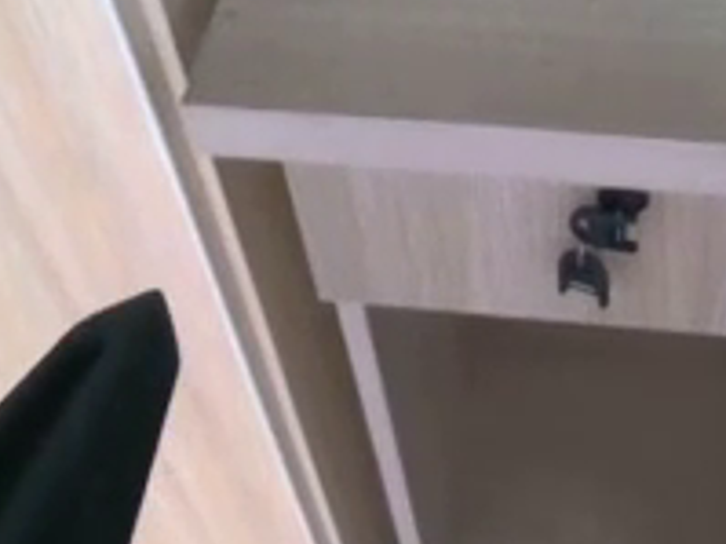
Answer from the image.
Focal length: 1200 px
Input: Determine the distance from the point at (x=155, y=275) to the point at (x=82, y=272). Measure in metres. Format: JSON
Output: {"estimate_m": 0.043}
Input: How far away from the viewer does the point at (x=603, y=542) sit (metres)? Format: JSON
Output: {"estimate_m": 0.986}
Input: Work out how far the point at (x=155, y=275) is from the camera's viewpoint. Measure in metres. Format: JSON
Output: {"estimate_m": 0.650}
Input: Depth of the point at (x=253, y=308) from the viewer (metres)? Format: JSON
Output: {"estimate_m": 0.674}
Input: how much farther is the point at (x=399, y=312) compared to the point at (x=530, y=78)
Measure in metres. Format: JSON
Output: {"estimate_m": 0.250}
